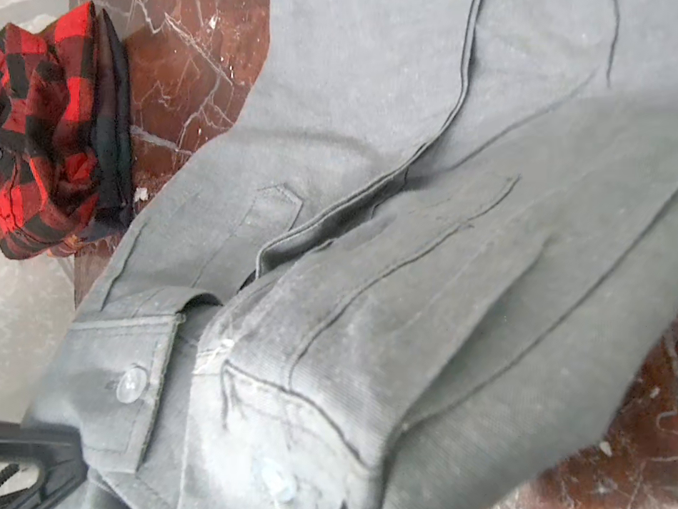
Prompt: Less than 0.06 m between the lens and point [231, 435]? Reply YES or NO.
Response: NO

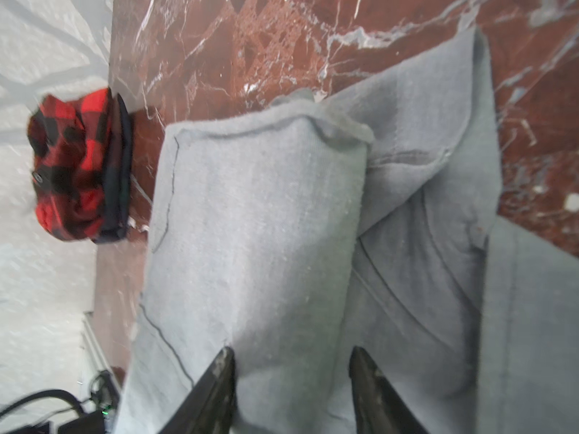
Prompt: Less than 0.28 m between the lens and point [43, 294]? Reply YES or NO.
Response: NO

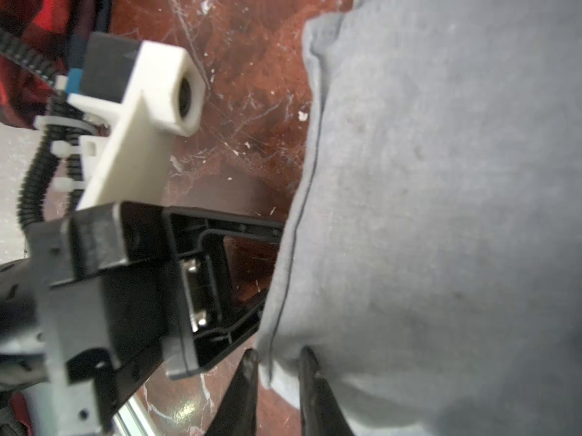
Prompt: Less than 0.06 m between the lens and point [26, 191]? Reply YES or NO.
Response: NO

